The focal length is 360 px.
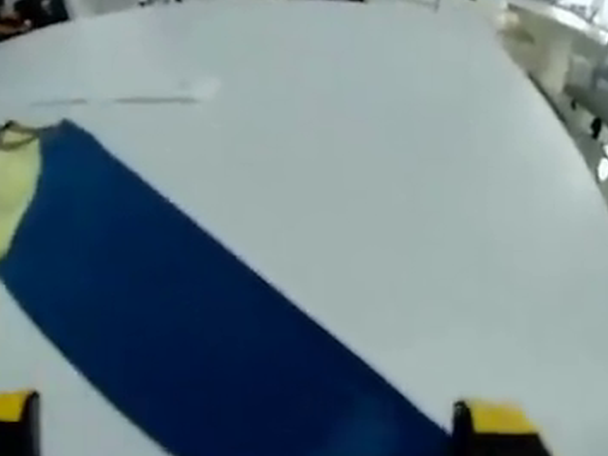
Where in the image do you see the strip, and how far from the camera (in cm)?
(136,100), 37.9 cm

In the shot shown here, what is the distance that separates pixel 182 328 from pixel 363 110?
0.278m

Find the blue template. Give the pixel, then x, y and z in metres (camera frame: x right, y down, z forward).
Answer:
(208,340), at (-0.050, 0.060, 0.181)

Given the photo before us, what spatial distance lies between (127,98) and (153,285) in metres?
0.295

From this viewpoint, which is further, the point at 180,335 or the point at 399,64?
the point at 399,64

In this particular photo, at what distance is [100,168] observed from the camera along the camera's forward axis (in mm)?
280

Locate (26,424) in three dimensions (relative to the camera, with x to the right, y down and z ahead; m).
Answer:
(-0.070, 0.053, 0.063)

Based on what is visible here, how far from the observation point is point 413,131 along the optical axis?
33.2 centimetres

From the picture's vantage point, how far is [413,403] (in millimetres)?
159

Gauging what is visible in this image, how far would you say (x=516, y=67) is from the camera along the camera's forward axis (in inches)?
20.69

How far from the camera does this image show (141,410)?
14.9cm

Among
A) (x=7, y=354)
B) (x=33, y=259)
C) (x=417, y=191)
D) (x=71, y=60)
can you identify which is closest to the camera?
(x=7, y=354)

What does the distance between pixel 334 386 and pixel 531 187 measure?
0.253 meters

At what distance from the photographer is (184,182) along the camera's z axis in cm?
27.3

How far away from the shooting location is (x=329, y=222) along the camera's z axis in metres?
0.245

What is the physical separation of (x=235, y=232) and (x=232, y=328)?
2.87 inches

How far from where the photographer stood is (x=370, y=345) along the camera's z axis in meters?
0.183

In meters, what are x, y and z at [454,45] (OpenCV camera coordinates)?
(0.289, -0.328, 0.560)

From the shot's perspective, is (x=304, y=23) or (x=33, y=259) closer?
(x=33, y=259)
